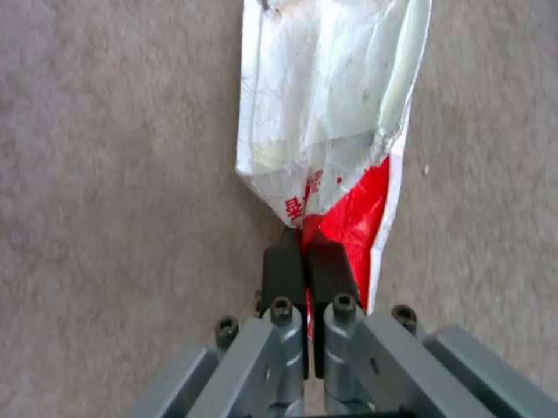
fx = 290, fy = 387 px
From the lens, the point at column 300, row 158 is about 4.6 in away.
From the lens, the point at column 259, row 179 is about 4.9 in away.
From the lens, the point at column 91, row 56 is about 5.0 in away.
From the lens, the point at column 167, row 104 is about 5.4 in away.
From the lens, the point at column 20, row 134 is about 4.7 in away.
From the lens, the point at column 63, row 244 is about 4.9 in away.
